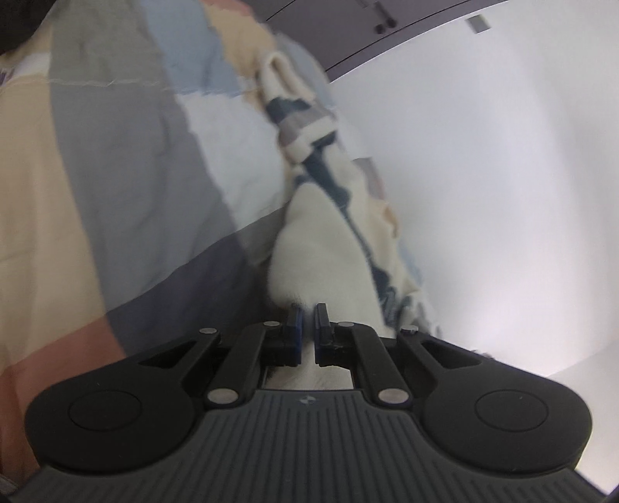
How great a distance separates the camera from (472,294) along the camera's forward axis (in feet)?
4.19

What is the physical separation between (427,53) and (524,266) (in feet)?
3.62

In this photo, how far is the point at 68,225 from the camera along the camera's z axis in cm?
12.1

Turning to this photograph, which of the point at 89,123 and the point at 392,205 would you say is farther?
the point at 392,205

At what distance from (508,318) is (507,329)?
77 millimetres

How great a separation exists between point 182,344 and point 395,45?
1.43m

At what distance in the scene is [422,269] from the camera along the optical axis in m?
1.34

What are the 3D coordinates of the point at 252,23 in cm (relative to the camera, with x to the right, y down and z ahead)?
(-12.0, -46.5, 47.0)

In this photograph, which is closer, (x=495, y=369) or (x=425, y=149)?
(x=495, y=369)

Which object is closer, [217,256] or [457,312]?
[217,256]

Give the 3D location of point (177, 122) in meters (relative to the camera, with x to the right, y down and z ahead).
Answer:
(-0.123, -0.113, 0.233)

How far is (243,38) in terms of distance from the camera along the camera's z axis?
1.415 ft

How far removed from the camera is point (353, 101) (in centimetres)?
122.8

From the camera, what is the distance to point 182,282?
0.635 ft

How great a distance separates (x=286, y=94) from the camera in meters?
0.41

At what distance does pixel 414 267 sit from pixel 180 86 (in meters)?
0.72

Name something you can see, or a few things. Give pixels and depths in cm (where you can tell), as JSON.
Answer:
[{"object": "cream sweater", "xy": [321, 247]}, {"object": "white wall", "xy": [483, 174], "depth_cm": 109.8}, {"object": "bedcover", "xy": [116, 162], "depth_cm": 16.3}]

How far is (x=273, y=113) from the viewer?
369 mm
